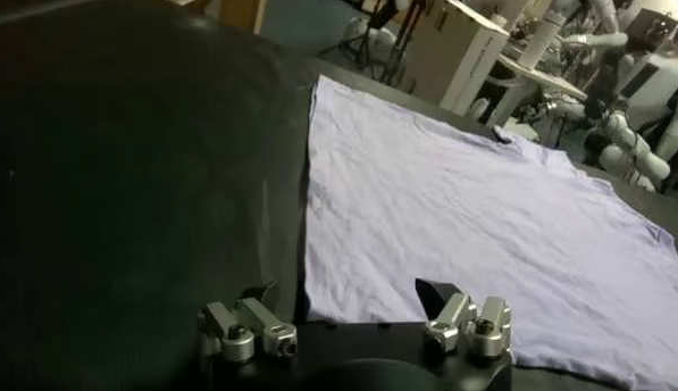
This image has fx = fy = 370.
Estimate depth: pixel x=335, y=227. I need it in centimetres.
31.5
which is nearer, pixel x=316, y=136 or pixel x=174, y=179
pixel x=174, y=179
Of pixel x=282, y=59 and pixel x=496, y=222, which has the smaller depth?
pixel x=496, y=222
